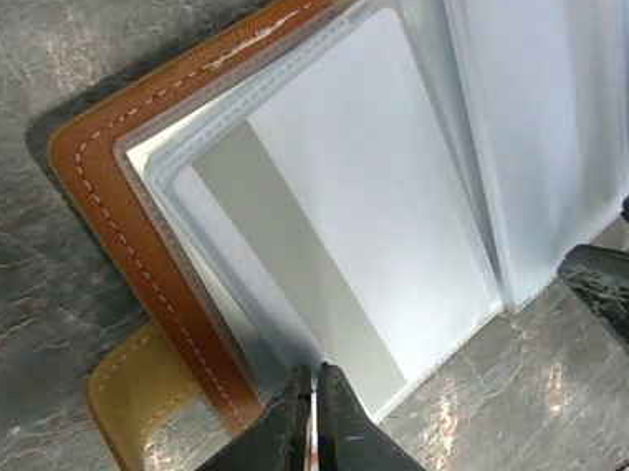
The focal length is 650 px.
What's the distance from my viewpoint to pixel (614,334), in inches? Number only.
6.7

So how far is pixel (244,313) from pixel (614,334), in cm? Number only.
10.3

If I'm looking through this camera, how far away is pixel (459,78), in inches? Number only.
5.7

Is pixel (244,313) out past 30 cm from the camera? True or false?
false

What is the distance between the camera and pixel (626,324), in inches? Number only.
6.5

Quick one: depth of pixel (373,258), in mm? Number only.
146

